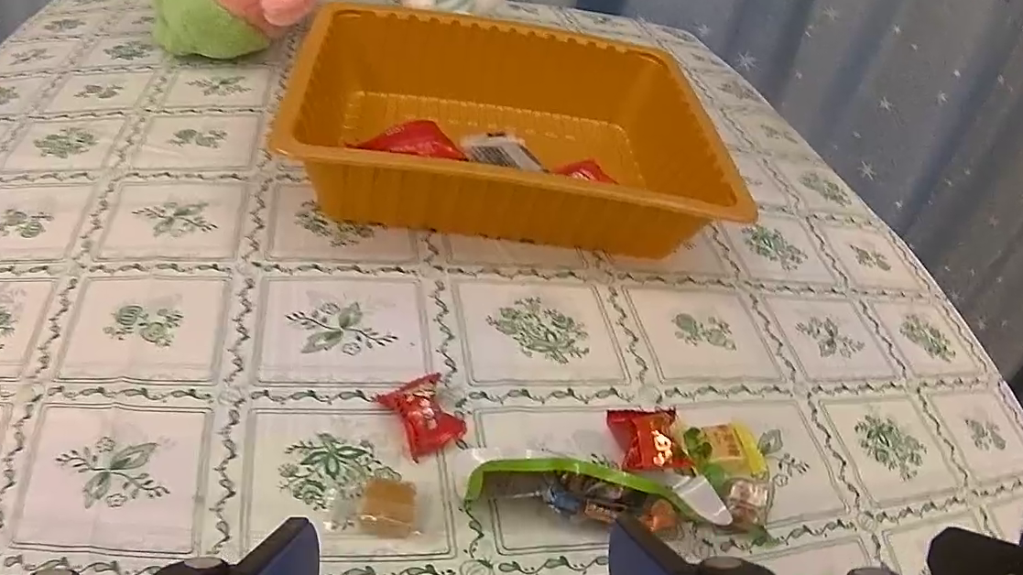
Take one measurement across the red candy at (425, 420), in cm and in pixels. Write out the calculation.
Physical size ~ 3.0 cm
Edge pixels: (406, 384), (440, 449)
Size in the image = sqrt((440 - 406)**2 + (449 - 384)**2) = 73 px
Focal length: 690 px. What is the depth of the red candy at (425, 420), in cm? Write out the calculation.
Depth = focal length * physical size / size in the image = 690 * 3.0 / 73 = 28.4 cm
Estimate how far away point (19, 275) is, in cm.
31.6
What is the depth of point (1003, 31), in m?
0.66
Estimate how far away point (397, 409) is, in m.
0.29
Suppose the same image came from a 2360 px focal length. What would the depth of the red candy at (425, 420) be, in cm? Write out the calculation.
Depth = focal length * physical size / size in the image = 2360 * 3.0 / 73 = 97.0 cm
